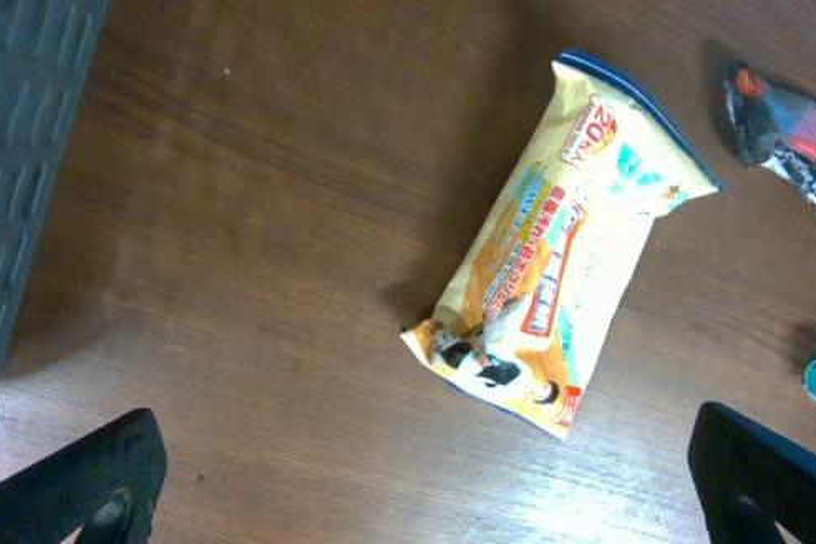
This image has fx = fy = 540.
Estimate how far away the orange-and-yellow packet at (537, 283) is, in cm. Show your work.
True size: about 19.6 cm
Edge pixels: (469, 394), (652, 99)
Size in pixels = sqrt((652 - 469)^2 + (394 - 99)^2) = 347 px
Depth = focal length * true size / size in pixels = 540 * 19.6 / 347 = 30.5 cm
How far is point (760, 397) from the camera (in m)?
0.40
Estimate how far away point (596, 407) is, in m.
0.38
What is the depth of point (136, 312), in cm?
31.6
